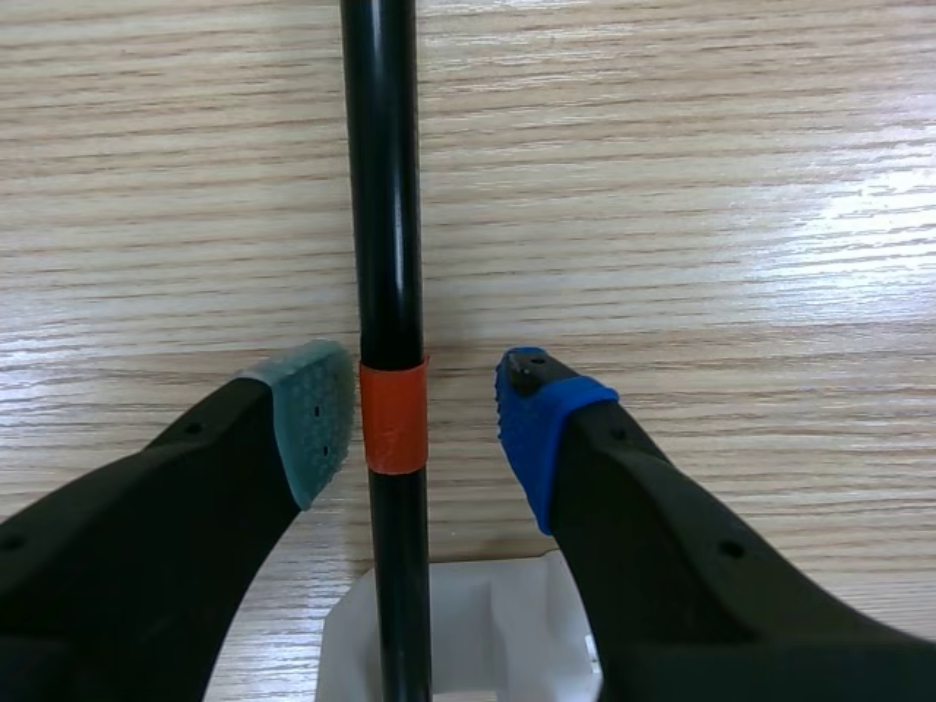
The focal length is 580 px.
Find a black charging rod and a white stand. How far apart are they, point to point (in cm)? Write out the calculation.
Black charging rod: at (382, 176), depth ≈ 8.9 cm
White stand: at (483, 629), depth ≈ 15.1 cm
Difference across the image ≈ 10.3 cm
Depth difference = 15.1 - 8.9 = 6.2 cm
Total distance = √(difference across the image² + depth difference²) = √(10.3² + 6.2²) = 12.0 cm
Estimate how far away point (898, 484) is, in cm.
15.8
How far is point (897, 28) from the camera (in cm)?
11.2
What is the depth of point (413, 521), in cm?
9.9
